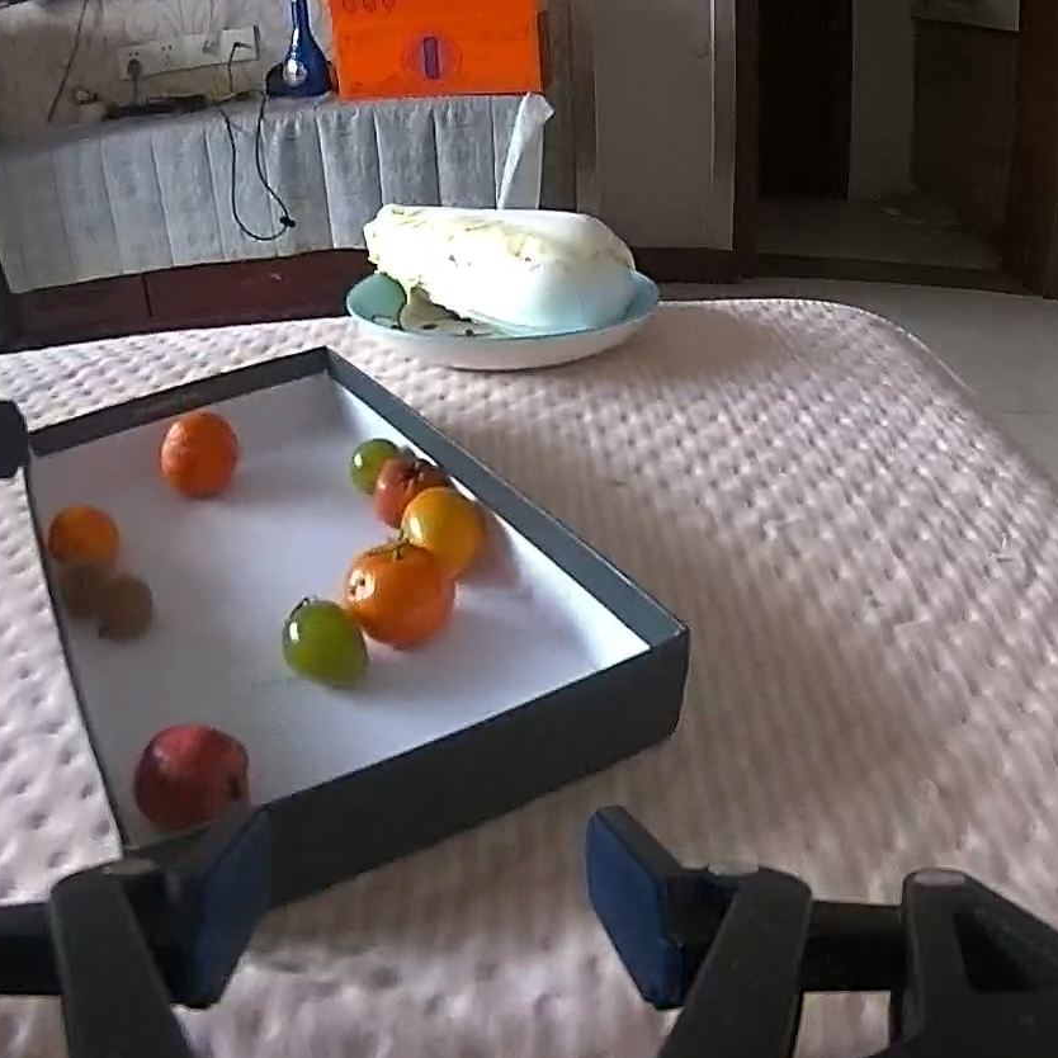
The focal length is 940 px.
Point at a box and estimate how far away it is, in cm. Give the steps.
Pixel: (523, 656)
Opposite edges: (76, 693), (576, 536)
Size in pixels = sqrt((576 - 76)^2 + (693 - 536)^2) = 524 px
True size: about 19.4 cm
Distance from the camera = focal length * true size / size in pixels = 940 * 19.4 / 524 = 34.8 cm
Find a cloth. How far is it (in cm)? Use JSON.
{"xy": [931, 667], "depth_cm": 31.1}
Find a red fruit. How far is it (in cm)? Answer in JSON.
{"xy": [192, 777], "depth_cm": 25.9}
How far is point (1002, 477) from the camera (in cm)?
41.8
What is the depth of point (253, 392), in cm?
49.0
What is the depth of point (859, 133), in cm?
296.0
